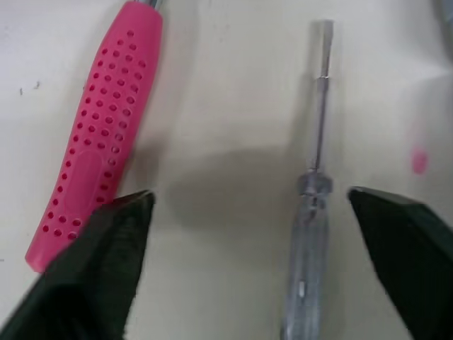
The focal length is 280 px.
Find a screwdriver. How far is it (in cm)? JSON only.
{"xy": [120, 81], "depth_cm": 10.3}
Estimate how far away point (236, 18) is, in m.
0.11
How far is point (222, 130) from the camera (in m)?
0.11
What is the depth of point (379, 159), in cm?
10.8
